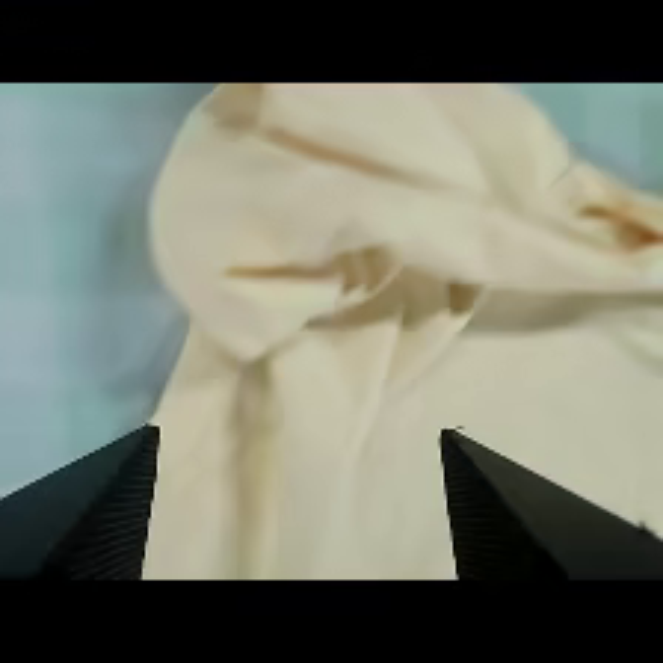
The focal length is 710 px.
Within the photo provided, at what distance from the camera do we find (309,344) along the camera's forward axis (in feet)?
1.049

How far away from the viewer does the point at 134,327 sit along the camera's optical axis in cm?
28.4

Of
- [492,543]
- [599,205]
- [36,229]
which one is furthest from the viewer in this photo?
[599,205]

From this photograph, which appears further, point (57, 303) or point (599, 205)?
point (599, 205)

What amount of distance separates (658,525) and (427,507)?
18.3cm

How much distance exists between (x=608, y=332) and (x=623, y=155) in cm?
9.8

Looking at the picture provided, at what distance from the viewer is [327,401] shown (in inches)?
12.86

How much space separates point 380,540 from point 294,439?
75 millimetres

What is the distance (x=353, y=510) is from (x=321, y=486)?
0.93 inches

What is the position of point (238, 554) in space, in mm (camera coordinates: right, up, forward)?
(-32, -96, 321)

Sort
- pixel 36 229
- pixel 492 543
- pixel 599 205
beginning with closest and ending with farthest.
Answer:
1. pixel 492 543
2. pixel 36 229
3. pixel 599 205

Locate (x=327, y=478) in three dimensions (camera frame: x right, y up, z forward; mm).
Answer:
(9, -64, 334)

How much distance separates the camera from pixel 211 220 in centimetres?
28.0

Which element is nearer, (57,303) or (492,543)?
(492,543)

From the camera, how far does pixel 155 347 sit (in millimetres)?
288

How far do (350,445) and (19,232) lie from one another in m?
0.172

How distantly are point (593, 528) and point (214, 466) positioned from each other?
24.1cm

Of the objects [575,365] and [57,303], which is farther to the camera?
[575,365]

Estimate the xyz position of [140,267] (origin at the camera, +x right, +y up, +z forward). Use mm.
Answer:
(-67, 30, 282)

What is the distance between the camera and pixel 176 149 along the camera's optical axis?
0.278 metres

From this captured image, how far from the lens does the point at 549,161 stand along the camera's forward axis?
0.348m

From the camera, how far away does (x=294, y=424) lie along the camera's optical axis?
0.322 meters

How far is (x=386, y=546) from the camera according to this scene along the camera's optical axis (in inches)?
14.03
